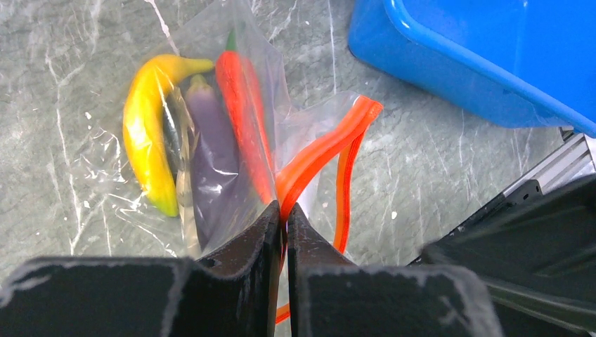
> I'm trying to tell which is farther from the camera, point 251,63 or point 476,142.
point 476,142
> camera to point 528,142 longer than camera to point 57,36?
yes
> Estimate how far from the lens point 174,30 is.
about 312 millimetres
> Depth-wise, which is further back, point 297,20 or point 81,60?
point 297,20
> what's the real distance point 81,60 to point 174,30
about 91 millimetres
